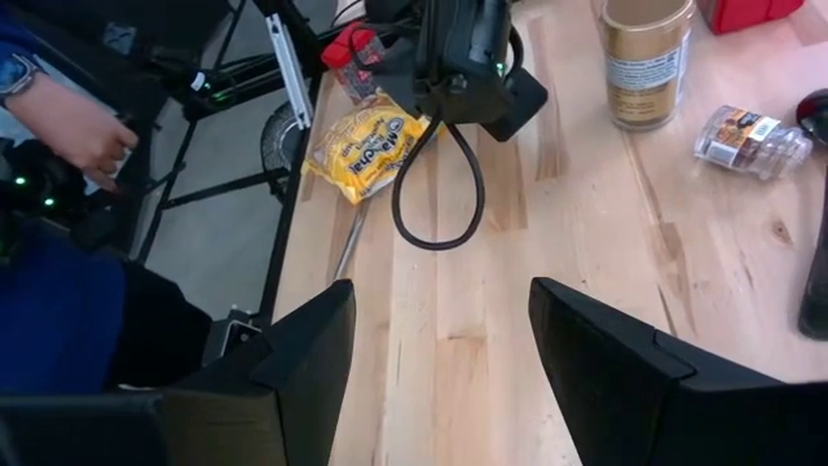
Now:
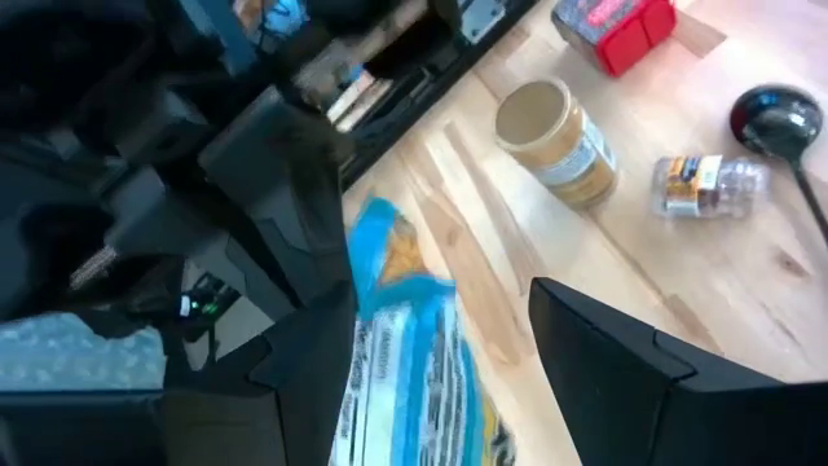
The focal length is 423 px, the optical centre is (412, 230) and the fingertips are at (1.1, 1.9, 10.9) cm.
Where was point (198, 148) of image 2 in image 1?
out of view
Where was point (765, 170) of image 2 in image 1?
[809, 145]
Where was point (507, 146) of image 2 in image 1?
[610, 21]
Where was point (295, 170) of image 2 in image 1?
out of view
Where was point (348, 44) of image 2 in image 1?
out of view
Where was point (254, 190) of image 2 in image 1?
out of view
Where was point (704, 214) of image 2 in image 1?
[735, 166]
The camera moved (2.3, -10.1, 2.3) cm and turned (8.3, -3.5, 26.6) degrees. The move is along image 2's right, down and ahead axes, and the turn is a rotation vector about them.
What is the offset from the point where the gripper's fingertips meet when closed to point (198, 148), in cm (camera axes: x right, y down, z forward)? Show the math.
Same point in image 1: out of view, so can't triangulate
Estimated depth ≈ 12.7 cm
Right of the camera = (x - centre x) · depth / focal length = (198 - 412) · 12.7 / 423 = -6.4 cm
Down from the camera = (y - centre y) · depth / focal length = (148 - 230) · 12.7 / 423 = -2.5 cm
From the fingertips = (right, down, depth) - fingertips = (-6.4, -2.5, 12.7) - (1.1, 1.9, 10.9) = (-7.5, -4.4, 1.8) cm
Between the fingers? no
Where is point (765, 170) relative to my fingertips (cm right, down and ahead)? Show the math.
Same point in image 1: (809, 145)
Lens distortion: small
Corrected for the turn = (809, 145) rotated by (-8.3, 3.5, -26.6) degrees = (770, 28)
Parallax in y = 28 - 170 = -142 px
Pixels from centre = 28 - 230 = -202 px
Depth = (focal length · move down - pixels from centre · move ahead) / parallax = (423 · (-10.1) - (-202) · 2.3) / (-142) = (-4272.3 - (-464.6)) / (-142) = -3807.7 / (-142) = 26.8 cm
Right of the camera ≈ 22.7 cm
Down from the camera ≈ -3.9 cm
From the fingertips = (right, down, depth) - fingertips = (22.7, -3.9, 26.8) - (1.1, 1.9, 10.9) = (21.6, -5.8, 15.9) cm
Between the fingers? no
